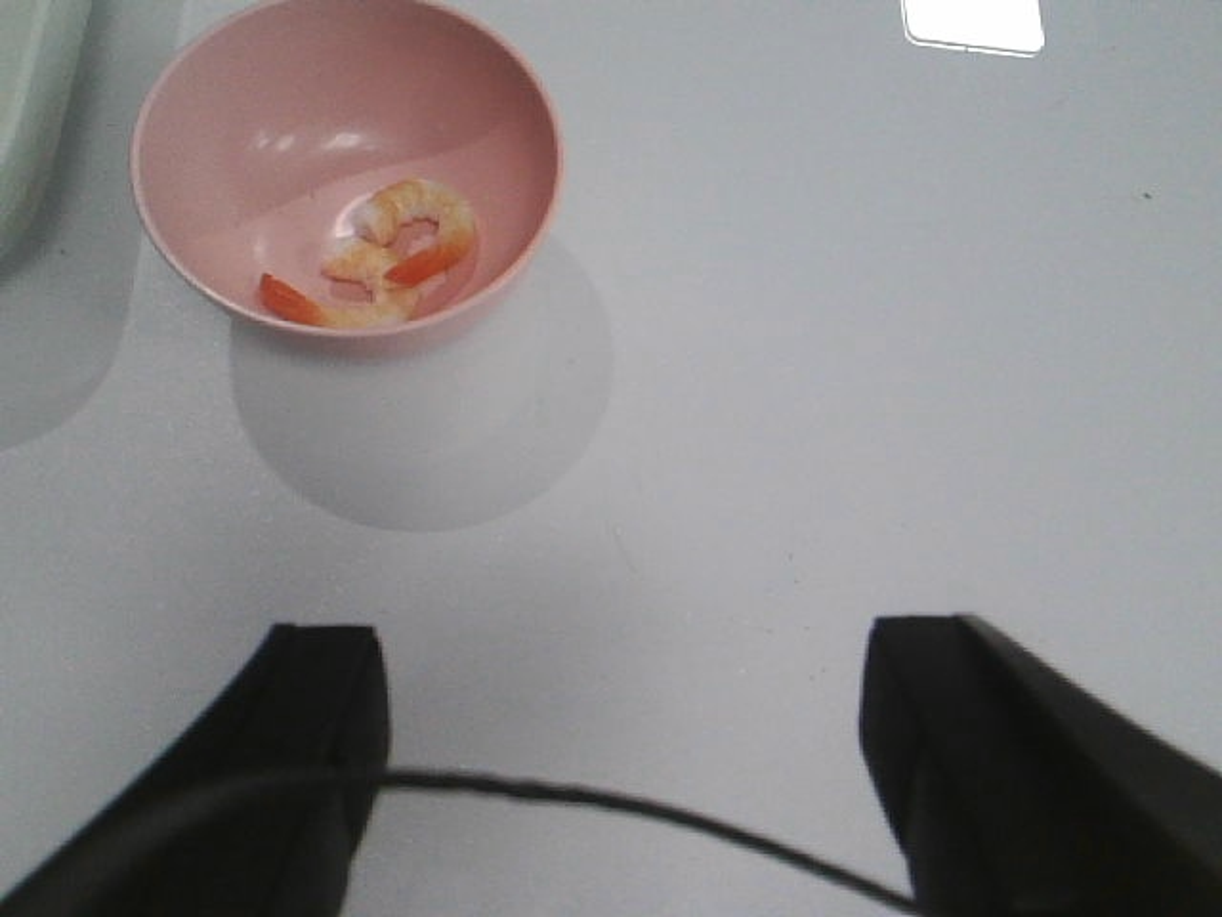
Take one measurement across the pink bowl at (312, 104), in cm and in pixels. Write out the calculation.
Physical size ≈ 13.2 cm
Edges: (132, 170), (560, 170)
Size in pixels = 560 - 132 = 428 px
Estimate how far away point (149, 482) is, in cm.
31.6
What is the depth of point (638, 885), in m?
0.286
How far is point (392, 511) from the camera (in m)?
0.321
